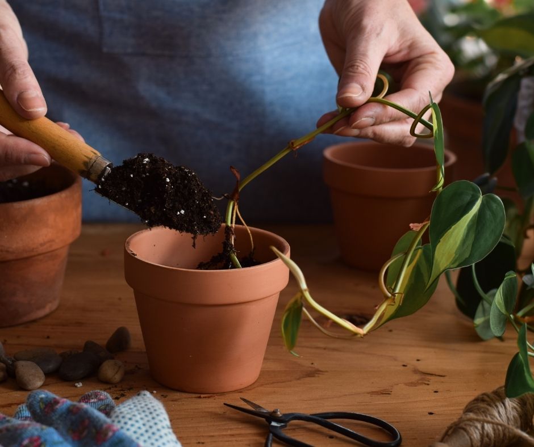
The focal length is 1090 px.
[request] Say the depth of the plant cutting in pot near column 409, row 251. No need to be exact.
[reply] 711 millimeters.
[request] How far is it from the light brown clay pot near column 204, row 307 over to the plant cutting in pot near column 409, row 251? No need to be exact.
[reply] 139 millimeters.
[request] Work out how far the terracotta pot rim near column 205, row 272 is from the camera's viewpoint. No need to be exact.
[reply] 708 millimeters.
